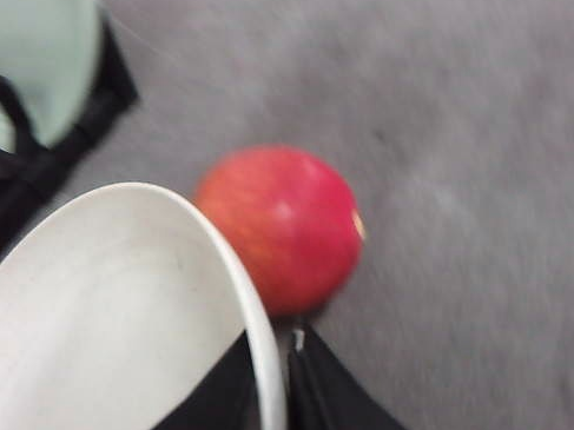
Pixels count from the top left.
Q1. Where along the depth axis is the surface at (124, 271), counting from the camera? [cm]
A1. Estimated at 20.3 centimetres.

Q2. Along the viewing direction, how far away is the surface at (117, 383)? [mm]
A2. About 190 millimetres from the camera.

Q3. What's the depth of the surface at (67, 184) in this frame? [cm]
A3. Depth: 34.5 centimetres.

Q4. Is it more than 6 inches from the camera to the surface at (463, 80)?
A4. Yes.

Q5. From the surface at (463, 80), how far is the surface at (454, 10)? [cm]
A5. Looks like 8.6 centimetres.

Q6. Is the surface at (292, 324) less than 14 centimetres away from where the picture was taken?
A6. No.

